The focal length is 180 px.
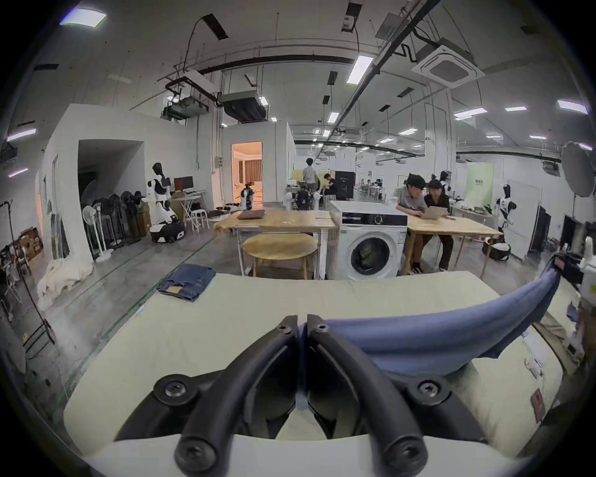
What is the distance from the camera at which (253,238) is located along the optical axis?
187.3cm

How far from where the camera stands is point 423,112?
4.455 metres

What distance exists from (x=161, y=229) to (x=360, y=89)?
558.1cm

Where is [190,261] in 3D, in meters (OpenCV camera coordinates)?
(-1.572, 0.324, 2.260)

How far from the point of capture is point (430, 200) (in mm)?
1863

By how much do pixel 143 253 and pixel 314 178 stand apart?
4818mm

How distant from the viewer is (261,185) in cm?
582.5

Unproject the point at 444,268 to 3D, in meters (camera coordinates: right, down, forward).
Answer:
(2.027, 0.403, 1.883)

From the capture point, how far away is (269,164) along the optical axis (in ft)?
18.284

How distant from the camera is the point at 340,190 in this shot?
23.328 ft

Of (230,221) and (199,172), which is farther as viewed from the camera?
(199,172)

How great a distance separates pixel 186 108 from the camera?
3.409m

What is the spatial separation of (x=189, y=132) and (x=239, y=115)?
180.4 cm

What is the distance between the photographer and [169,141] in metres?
3.601

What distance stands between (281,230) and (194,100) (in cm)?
503.7

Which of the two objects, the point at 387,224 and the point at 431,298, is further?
the point at 387,224

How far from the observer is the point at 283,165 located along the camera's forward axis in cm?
562.2

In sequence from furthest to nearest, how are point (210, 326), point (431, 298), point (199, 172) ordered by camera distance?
point (199, 172)
point (431, 298)
point (210, 326)

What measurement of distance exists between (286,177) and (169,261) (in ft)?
15.076

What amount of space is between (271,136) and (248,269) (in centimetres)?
499.9

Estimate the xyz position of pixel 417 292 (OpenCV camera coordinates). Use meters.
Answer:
(0.600, 0.271, 0.739)

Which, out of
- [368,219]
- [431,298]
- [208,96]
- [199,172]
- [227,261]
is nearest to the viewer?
[431,298]

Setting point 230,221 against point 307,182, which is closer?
point 230,221
